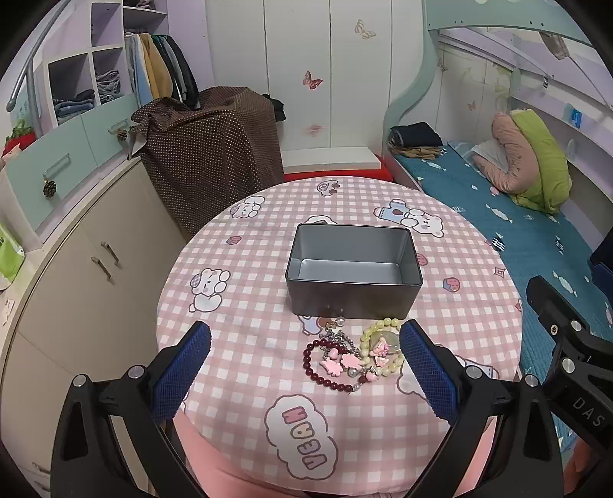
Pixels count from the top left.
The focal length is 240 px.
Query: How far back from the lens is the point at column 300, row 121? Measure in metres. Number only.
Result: 1.423
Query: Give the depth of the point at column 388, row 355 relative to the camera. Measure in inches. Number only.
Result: 9.4
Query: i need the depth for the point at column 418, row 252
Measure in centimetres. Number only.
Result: 35.0
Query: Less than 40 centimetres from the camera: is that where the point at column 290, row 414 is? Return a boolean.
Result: True
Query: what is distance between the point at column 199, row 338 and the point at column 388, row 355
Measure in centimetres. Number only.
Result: 21.3
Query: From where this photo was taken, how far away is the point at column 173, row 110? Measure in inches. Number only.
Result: 30.6
